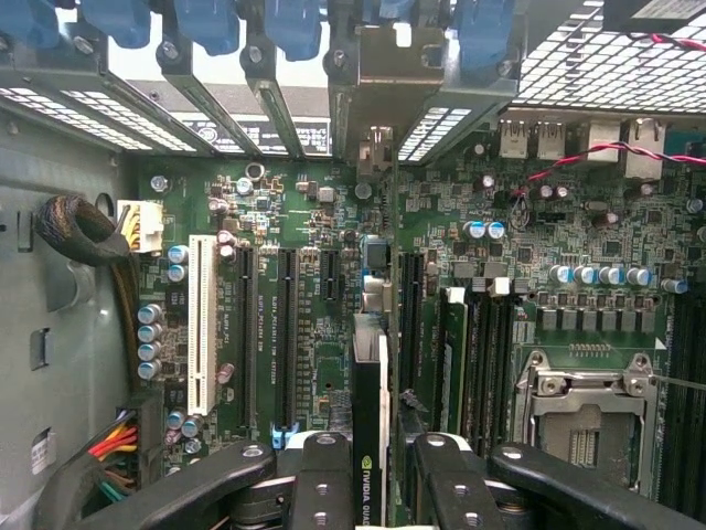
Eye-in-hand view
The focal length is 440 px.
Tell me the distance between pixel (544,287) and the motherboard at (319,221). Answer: 11.9 centimetres
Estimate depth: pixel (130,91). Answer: 11.9 centimetres
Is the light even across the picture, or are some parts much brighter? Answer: It's uneven, with bright light coming through the openings and mesh at the top while the lower area is darker.
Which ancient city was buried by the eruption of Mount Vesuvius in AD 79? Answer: Pompeii
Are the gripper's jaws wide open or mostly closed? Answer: The jaws are mostly closed, with an upright card between them.
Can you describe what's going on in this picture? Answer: A black gripper reaches into an open computer case, with a card marked NVIDIA Quadro between its jaws. Behind it is a green circuit board with long slots, capacitors and a metal-framed socket on the right. Bundles of coloured wires run along the left side, and blue plastic latches line the top.
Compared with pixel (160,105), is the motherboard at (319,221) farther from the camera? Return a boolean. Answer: true
